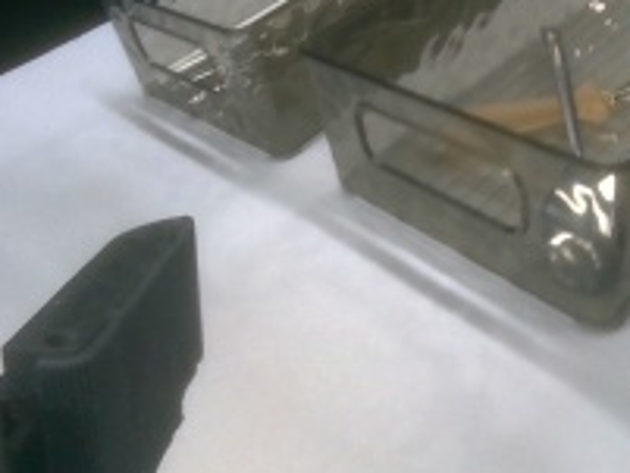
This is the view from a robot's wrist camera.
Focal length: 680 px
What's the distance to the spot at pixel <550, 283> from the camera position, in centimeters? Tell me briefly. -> The spot at pixel <550, 283> is at a depth of 24.0cm.
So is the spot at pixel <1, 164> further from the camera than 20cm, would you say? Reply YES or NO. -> YES
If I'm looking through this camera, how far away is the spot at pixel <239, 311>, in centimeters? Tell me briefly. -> The spot at pixel <239, 311> has a depth from the camera of 28.9cm.
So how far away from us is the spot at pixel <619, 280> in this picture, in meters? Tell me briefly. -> Looking through the camera, the spot at pixel <619, 280> is about 0.219m away.
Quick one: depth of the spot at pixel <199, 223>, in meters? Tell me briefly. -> Relative to the camera, the spot at pixel <199, 223> sits at a depth of 0.339m.
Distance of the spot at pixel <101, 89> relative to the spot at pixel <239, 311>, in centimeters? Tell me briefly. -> The Euclidean distance from the spot at pixel <239, 311> to the spot at pixel <101, 89> measures 24.9cm.
